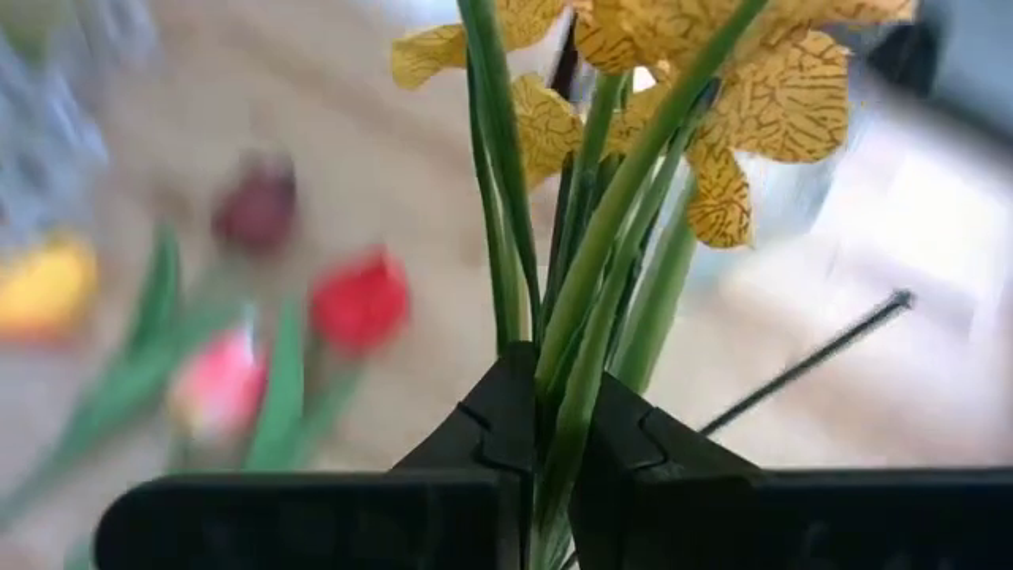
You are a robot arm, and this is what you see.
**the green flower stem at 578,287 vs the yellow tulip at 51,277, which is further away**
the yellow tulip

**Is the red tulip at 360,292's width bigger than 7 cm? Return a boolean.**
false

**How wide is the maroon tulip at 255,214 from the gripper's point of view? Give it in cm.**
~3.9 cm

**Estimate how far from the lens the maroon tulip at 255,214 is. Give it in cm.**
~27.8 cm

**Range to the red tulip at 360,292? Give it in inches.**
~10.3 in

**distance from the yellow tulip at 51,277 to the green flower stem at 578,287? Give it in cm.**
~27.6 cm

